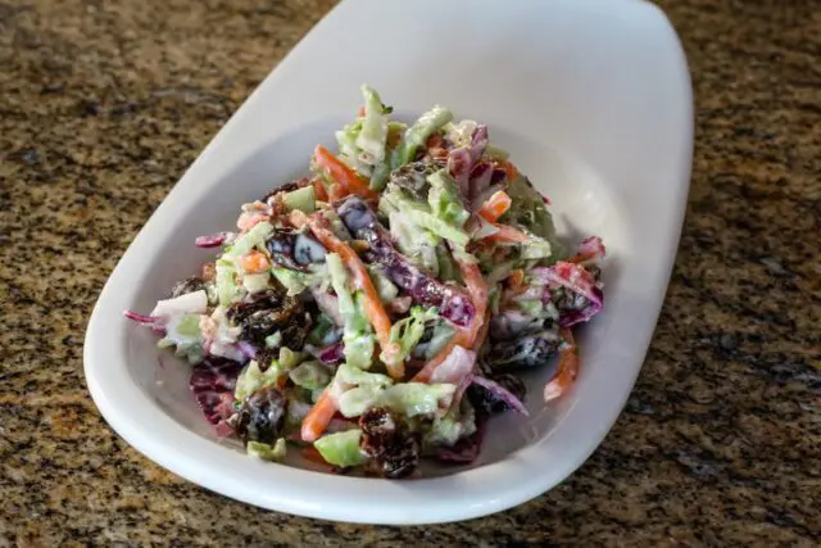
Grasp planning: width of the red cabbage at (404,267)?
Answer: ~6 mm.
Looking at the picture, what's the actual width of the shredded carrot at (362,285)?
Answer: ~3 mm.
Could you tell me the width of the raisin at (272,318)?
Answer: ~13 mm.
Is the breadth of the salad portion at (382,302) smaller than 44 mm?
Answer: No.
how wide the shredded green cabbage at (341,448) is?
Answer: ~7 mm.
what is distance of the raisin at (272,318) to the camera
Answer: ~337 mm.
